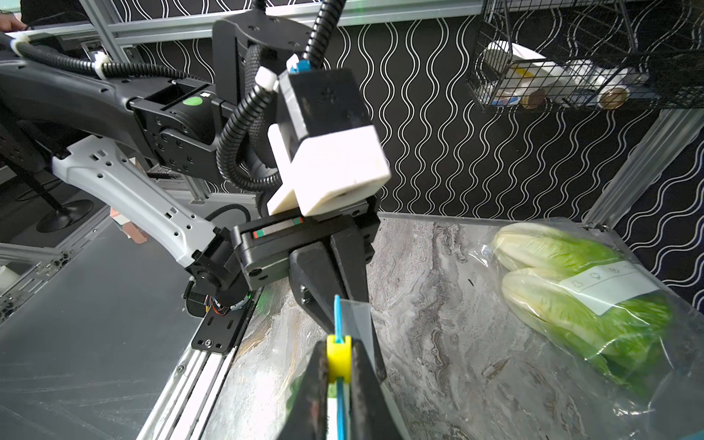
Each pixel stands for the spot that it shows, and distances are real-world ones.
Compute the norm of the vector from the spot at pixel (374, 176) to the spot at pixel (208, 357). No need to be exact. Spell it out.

Forty-seven centimetres.

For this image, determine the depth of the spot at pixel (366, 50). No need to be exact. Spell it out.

Forty-six centimetres.

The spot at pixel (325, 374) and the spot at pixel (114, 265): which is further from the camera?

The spot at pixel (114, 265).

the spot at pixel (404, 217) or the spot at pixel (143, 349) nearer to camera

The spot at pixel (143, 349).

